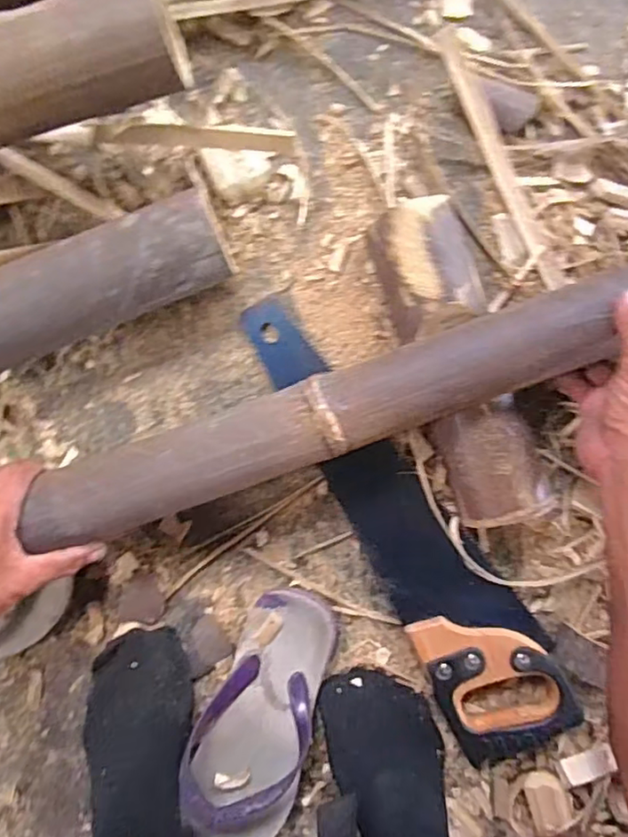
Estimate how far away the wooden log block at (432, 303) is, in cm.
51.9
